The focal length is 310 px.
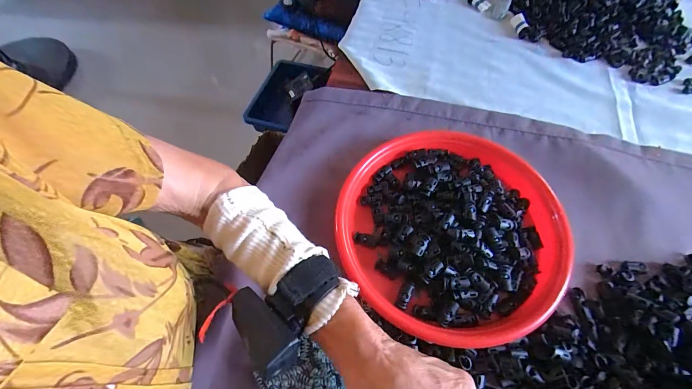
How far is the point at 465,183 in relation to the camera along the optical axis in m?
0.39

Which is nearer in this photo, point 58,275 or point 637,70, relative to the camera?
point 58,275

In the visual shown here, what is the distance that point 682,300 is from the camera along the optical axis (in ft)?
1.02

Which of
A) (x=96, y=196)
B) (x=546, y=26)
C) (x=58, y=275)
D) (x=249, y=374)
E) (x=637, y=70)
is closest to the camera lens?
(x=58, y=275)

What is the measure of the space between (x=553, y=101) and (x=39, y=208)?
58.8 cm

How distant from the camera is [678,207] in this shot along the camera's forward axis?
0.38 m

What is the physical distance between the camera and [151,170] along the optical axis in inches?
8.77

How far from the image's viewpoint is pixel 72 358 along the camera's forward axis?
0.573 feet

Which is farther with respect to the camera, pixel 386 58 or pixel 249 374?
pixel 386 58

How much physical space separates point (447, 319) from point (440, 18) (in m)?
0.54

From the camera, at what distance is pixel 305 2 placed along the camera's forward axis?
98.8cm

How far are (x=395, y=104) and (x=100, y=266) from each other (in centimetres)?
40.8

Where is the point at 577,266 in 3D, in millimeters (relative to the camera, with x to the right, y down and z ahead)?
(265, 83, 356)

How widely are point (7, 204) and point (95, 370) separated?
0.11m

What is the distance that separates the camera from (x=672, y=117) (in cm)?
44.7

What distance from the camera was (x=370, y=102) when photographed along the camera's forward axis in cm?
47.7

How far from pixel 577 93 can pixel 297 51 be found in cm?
80.2

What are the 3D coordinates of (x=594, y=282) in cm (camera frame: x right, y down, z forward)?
(27.3, 9.7, 34.3)

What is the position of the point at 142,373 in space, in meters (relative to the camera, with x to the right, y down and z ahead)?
(-0.139, 0.122, 0.213)

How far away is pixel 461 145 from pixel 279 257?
28.6cm

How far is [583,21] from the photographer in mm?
528

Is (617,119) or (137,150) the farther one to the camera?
(617,119)

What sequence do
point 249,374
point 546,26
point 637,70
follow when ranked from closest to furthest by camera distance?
point 249,374 → point 637,70 → point 546,26
